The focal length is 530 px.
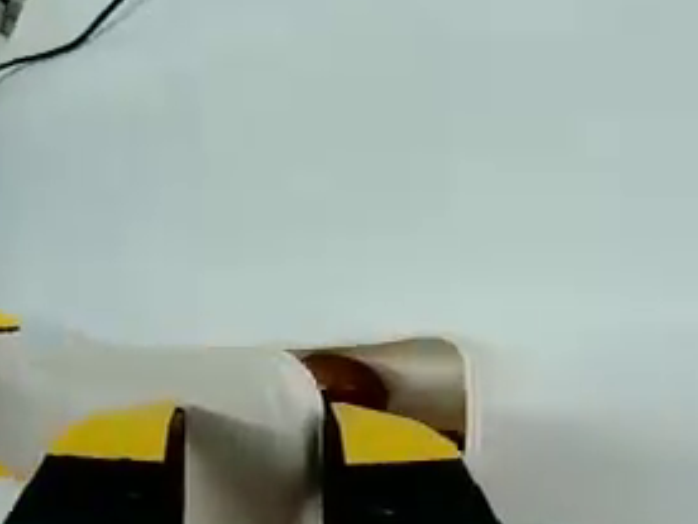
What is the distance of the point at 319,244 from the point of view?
9.27 inches

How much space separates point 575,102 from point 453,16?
0.08 meters

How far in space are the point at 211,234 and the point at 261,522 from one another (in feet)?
0.59

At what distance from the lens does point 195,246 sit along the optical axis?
27.0 cm

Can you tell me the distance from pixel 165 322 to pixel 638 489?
231 mm

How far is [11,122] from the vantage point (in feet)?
1.45

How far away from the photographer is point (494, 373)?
18.6cm

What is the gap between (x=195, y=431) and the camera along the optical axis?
121 millimetres

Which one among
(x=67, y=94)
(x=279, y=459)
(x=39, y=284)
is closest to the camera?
(x=279, y=459)

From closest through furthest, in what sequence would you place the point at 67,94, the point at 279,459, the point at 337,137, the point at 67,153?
the point at 279,459 < the point at 337,137 < the point at 67,153 < the point at 67,94

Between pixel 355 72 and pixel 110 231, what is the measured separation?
7.10 inches

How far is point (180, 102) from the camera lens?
31.1cm

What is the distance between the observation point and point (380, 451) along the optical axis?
94mm

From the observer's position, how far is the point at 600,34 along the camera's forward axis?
0.635 feet

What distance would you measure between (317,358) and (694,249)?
0.478 feet

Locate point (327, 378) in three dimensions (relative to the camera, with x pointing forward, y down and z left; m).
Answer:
(0.198, 0.044, 0.007)

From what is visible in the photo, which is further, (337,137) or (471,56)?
(337,137)

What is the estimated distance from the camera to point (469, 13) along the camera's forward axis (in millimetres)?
227

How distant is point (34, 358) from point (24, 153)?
1.052ft

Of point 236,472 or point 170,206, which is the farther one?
point 170,206

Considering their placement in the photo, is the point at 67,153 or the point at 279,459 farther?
the point at 67,153

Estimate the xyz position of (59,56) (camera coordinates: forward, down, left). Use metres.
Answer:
(0.428, -0.192, 0.274)

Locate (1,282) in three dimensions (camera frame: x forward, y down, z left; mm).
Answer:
(366, 26, 276)
